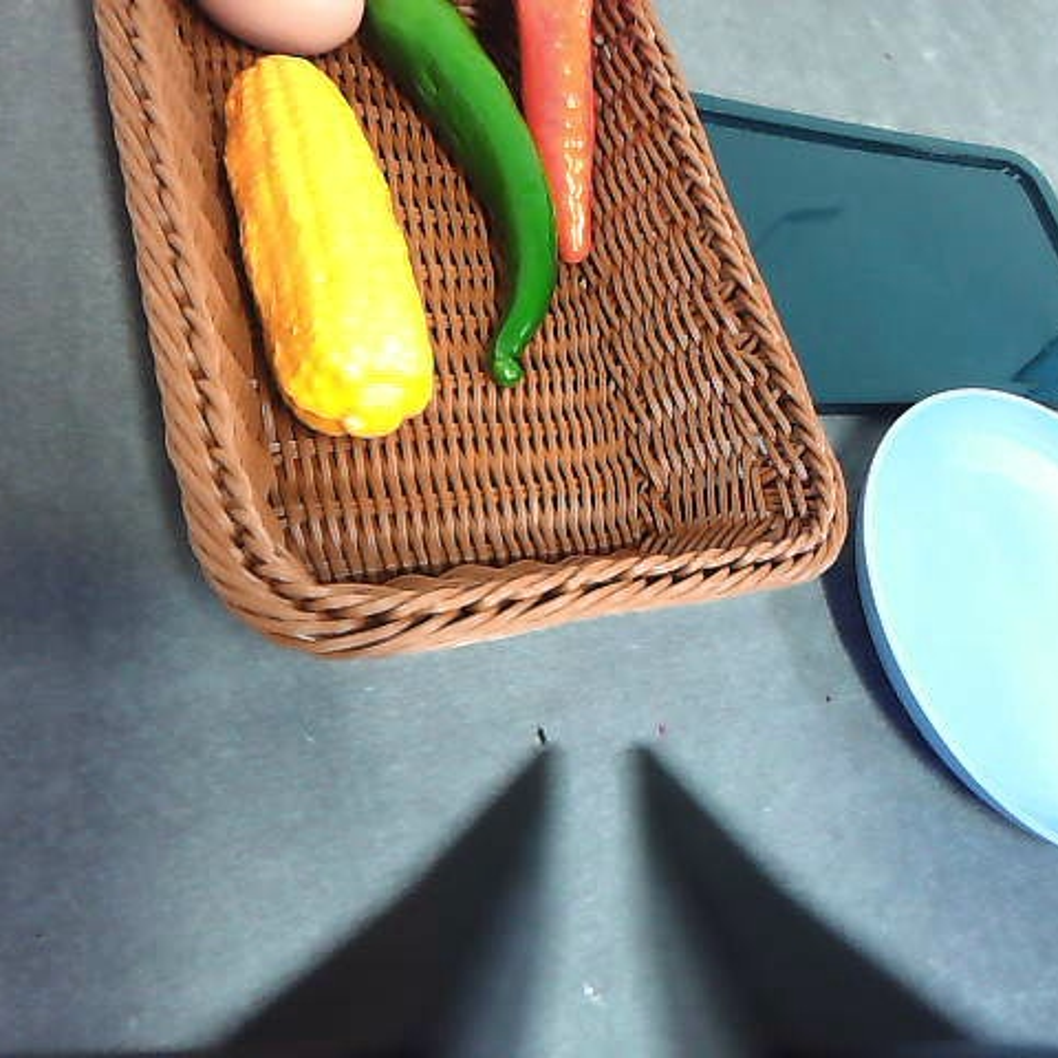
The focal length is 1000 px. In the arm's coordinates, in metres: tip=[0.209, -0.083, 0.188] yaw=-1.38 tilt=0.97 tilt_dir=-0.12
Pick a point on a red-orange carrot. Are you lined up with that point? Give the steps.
Red-orange carrot: at (560, 113)
Spot straight below the gripper: (329, 970)
Gap right in the image: about 0.033 m
Gap up in the image: about 0.279 m
Image right, in the arm's axes = (cos(yaw), sin(yaw)) = (cos(-1.38), sin(-1.38)) = (0.190, -0.982)
Image up, in the arm's axes = (-sin(yaw), cos(yaw)) = (0.982, 0.190)
Move = gap right * image right + gap up * image up = 0.033 * (0.190, -0.982) + 0.279 * (0.982, 0.190) = (0.280, 0.021) m
Goal = tip + move = (0.209, -0.083) + (0.280, 0.021) = (0.489, -0.062) m
Distance to move = sqrt(0.280^2 + 0.021^2) = 0.281 m
Lined up (within 0.02 m)? 0.281 >= 0.02, so no
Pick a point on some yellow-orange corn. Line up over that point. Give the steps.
Yellow-orange corn: at (327, 245)
Spot straight below the gripper: (329, 970)
Gap right in the image: about -0.038 m
Gap up in the image: about 0.172 m
Image right, in the arm's axes = (cos(yaw), sin(yaw)) = (cos(-1.38), sin(-1.38)) = (0.190, -0.982)
Image up, in the arm's axes = (-sin(yaw), cos(yaw)) = (0.982, 0.190)
Move = gap right * image right + gap up * image up = -0.038 * (0.190, -0.982) + 0.172 * (0.982, 0.190) = (0.162, 0.070) m
Goal = tip + move = (0.209, -0.083) + (0.162, 0.070) = (0.371, -0.013) m
Distance to move = sqrt(0.162^2 + 0.070^2) = 0.176 m
Lined up to begin with (within 0.02 m)? 0.176 >= 0.02, so no
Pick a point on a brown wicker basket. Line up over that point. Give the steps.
Brown wicker basket: at (538, 598)
Spot straight below the gripper: (329, 970)
Gap right in the image: about 0.031 m
Gap up in the image: about 0.083 m
Image right, in the arm's axes = (cos(yaw), sin(yaw)) = (cos(-1.38), sin(-1.38)) = (0.190, -0.982)
Image up, in the arm's axes = (-sin(yaw), cos(yaw)) = (0.982, 0.190)
Move = gap right * image right + gap up * image up = 0.031 * (0.190, -0.982) + 0.083 * (0.982, 0.190) = (0.087, -0.015) m
Goal = tip + move = (0.209, -0.083) + (0.087, -0.015) = (0.296, -0.098) m
Distance to move = sqrt(0.087^2 + (-0.015)^2) = 0.088 m
Lined up to begin with (within 0.02 m)? 0.088 >= 0.02, so no
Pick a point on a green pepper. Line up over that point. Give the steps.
Green pepper: at (472, 133)
Spot straight below the gripper: (329, 970)
Gap right in the image: about 0.004 m
Gap up in the image: about 0.265 m
Image right, in the arm's axes = (cos(yaw), sin(yaw)) = (cos(-1.38), sin(-1.38)) = (0.190, -0.982)
Image up, in the arm's axes = (-sin(yaw), cos(yaw)) = (0.982, 0.190)
Move = gap right * image right + gap up * image up = 0.004 * (0.190, -0.982) + 0.265 * (0.982, 0.190) = (0.261, 0.046) m
Goal = tip + move = (0.209, -0.083) + (0.261, 0.046) = (0.470, -0.037) m
Distance to move = sqrt(0.261^2 + 0.046^2) = 0.265 m
Lined up to begin with (within 0.02 m)? 0.265 >= 0.02, so no
